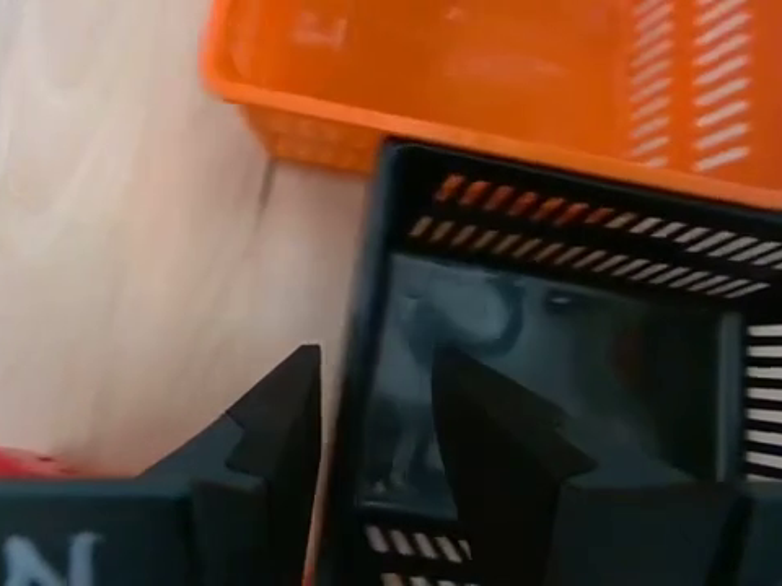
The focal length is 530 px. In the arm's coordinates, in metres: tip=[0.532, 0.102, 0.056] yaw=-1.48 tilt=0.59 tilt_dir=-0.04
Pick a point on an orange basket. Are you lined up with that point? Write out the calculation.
Orange basket: pixel (632, 90)
Going straight down, the gripper lands at: (344, 396)
Gap right in the image ≈ 0.104 m
Gap up in the image ≈ 0.110 m
Image right, in the arm's axes = (cos(yaw), sin(yaw)) = (cos(-1.48), sin(-1.48)) = (0.091, -0.996)
Image up, in the arm's axes = (-sin(yaw), cos(yaw)) = (0.996, 0.091)
Move = gap right · image right + gap up · image up = 0.104 · (0.091, -0.996) + 0.110 · (0.996, 0.091) = (0.119, -0.094) m
Goal = tip + move = (0.532, 0.102) + (0.119, -0.094) = (0.651, 0.008) m
Distance to move = √(0.119² + (-0.094)²) = 0.152 m
Lined up (within 0.02 m)? 0.152 ≥ 0.02, so no
